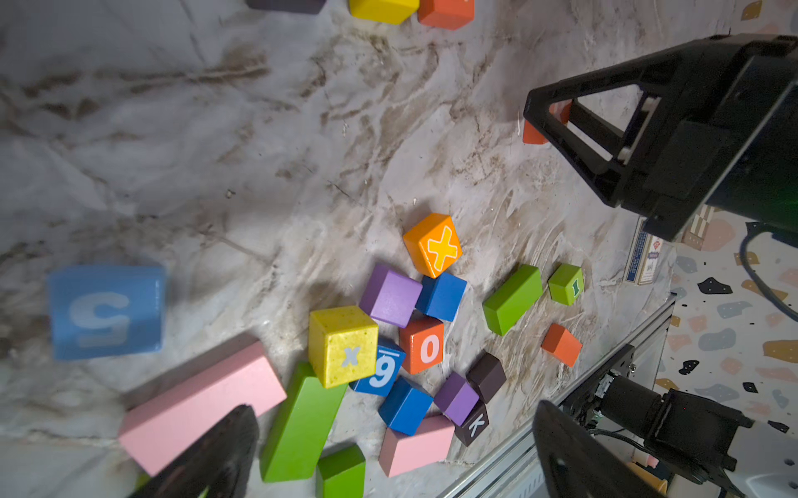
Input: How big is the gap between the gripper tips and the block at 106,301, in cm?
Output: 11.1 centimetres
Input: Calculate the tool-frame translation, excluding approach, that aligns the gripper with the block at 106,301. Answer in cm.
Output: left 10.5 centimetres, up 2.8 centimetres
